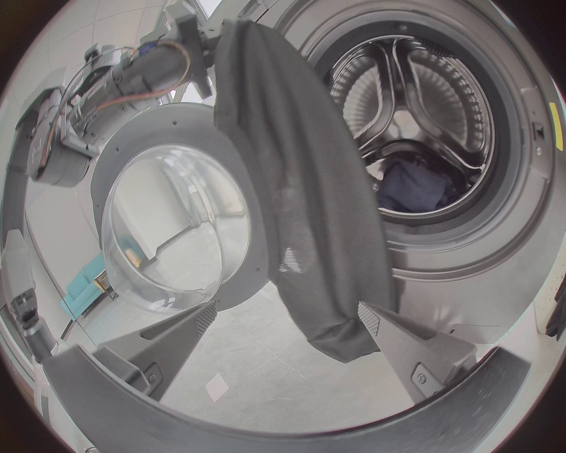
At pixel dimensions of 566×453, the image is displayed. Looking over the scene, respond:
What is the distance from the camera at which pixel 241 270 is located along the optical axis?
0.934 feet

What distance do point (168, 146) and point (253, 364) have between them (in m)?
0.57

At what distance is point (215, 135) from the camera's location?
0.21 meters

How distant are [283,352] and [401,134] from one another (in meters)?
0.68

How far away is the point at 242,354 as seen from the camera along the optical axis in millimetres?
397

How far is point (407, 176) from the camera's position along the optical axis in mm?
262

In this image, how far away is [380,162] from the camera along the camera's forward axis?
15.60 inches

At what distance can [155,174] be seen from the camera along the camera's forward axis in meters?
0.22

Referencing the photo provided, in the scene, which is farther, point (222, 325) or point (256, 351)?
point (222, 325)

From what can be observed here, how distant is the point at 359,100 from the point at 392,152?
0.17 metres

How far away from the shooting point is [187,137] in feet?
0.66

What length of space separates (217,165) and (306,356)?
48.0 centimetres

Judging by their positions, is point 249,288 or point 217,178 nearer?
point 217,178

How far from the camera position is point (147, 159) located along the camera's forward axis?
0.648ft

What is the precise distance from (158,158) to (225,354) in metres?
0.60

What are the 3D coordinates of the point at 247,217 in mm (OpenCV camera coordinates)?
(-62, -14, 262)

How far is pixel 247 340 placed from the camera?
44.5 cm

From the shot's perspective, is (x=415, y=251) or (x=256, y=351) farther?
(x=256, y=351)

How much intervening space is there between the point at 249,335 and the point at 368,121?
0.78 meters

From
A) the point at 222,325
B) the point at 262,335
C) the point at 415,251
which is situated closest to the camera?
the point at 415,251

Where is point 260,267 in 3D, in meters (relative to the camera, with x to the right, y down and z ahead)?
(-0.044, 0.082, 0.292)

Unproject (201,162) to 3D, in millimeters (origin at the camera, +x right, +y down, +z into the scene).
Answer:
(-135, -104, 223)

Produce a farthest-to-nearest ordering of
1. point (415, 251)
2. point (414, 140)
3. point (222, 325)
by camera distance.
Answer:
point (222, 325) → point (414, 140) → point (415, 251)
